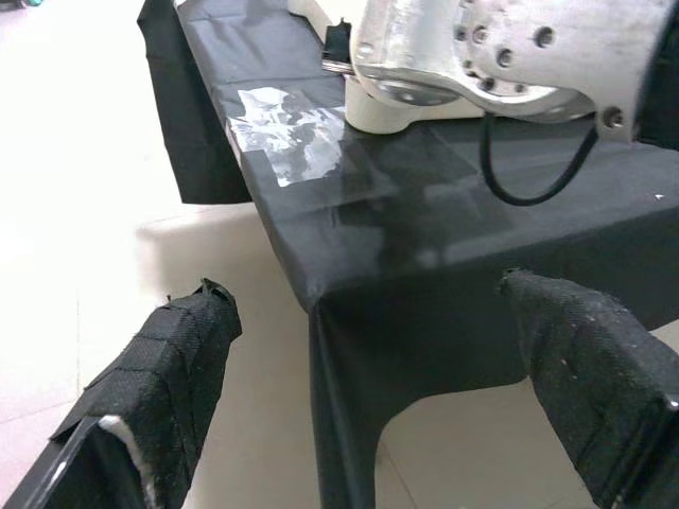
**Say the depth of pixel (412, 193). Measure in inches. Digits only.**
11.3

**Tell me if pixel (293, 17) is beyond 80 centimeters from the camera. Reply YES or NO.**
NO

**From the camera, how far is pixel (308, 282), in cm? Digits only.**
23.3

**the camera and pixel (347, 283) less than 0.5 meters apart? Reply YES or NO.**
YES

